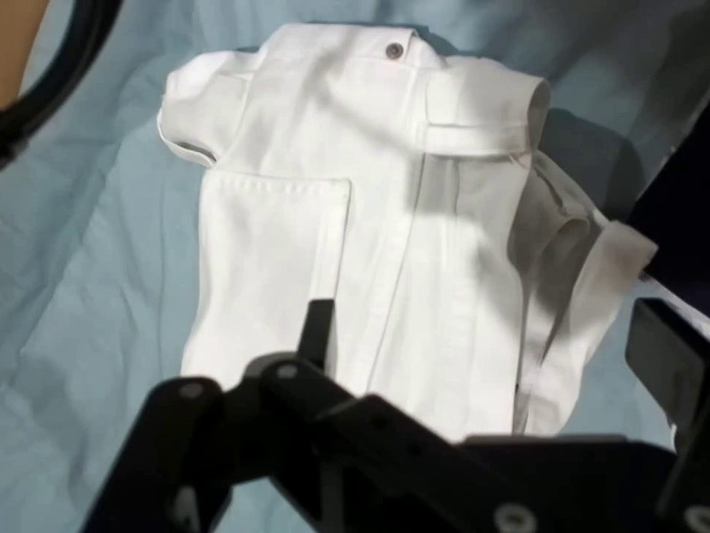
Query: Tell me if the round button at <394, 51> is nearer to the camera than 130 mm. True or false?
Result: False
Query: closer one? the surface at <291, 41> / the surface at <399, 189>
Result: The surface at <399, 189>
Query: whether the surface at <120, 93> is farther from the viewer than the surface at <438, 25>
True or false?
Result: True
